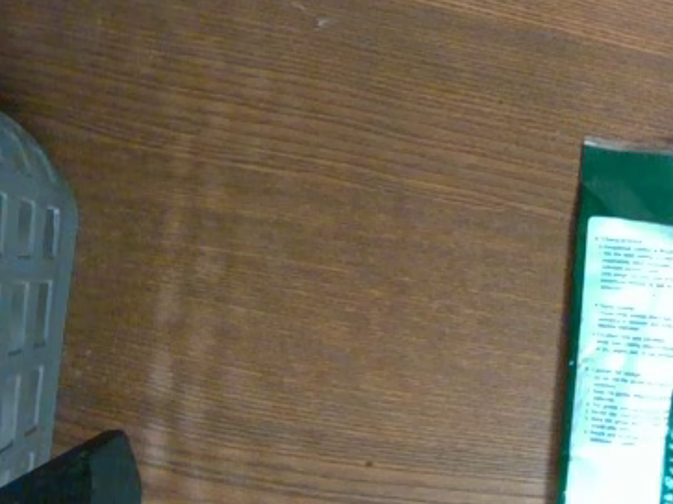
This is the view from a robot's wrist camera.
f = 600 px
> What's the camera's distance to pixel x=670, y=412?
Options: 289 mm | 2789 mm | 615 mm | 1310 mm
289 mm
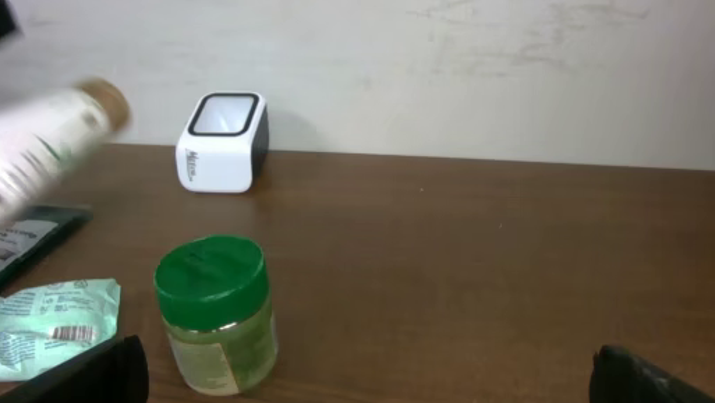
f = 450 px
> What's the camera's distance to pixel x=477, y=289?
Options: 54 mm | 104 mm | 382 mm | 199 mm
382 mm
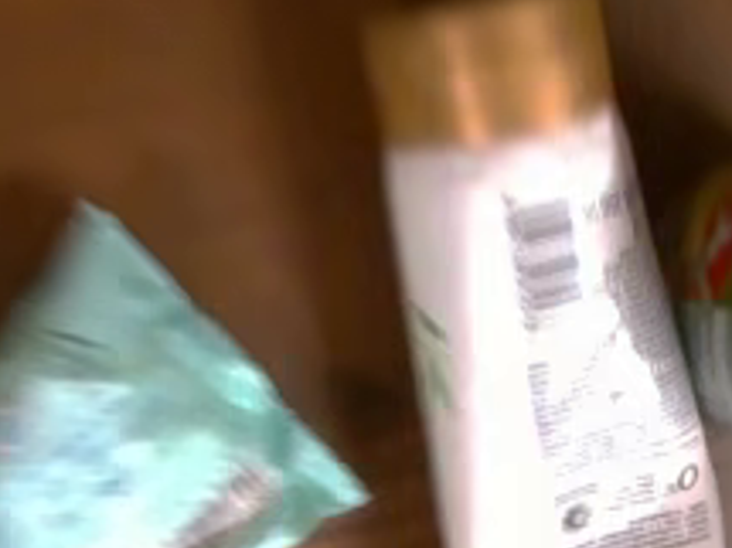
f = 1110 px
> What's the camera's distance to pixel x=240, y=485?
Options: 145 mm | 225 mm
225 mm
